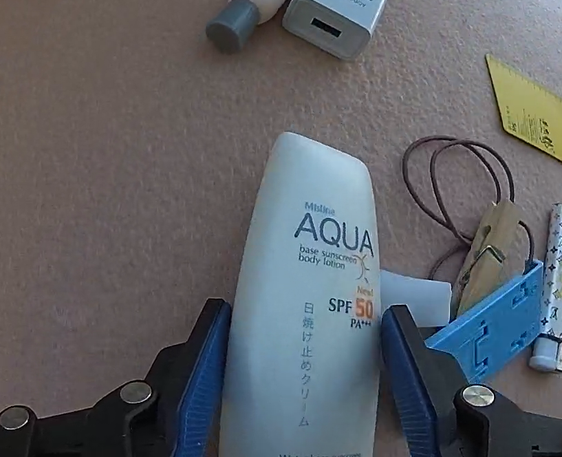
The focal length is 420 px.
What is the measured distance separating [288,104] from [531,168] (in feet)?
0.425

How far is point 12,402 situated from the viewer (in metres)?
0.103

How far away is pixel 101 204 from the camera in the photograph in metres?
0.126

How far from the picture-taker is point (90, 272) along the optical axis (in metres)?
0.121

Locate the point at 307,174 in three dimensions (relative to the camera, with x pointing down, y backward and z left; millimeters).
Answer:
(-15, -120, -7)

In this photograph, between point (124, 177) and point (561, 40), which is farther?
point (561, 40)

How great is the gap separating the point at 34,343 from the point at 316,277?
0.088 meters

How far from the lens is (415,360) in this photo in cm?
9.0

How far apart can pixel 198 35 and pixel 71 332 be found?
0.381ft

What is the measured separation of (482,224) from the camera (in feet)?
0.514

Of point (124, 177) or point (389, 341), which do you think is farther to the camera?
point (124, 177)

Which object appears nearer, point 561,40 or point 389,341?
point 389,341

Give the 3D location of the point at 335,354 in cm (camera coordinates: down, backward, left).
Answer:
(3.2, -10.5, -1.4)

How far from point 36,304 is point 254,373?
0.232ft

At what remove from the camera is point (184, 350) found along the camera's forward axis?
94 millimetres

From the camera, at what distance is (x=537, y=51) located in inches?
8.61

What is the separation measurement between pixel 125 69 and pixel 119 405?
0.377 ft

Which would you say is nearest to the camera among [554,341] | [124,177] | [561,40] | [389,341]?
[389,341]

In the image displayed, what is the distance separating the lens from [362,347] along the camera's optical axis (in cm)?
10.9

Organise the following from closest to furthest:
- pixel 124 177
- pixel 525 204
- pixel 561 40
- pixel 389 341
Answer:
pixel 389 341
pixel 124 177
pixel 525 204
pixel 561 40

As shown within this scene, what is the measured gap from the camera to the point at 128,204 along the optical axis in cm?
12.9

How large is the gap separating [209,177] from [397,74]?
0.320 feet

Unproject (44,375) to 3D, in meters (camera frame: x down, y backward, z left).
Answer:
(0.045, -0.109, 0.072)
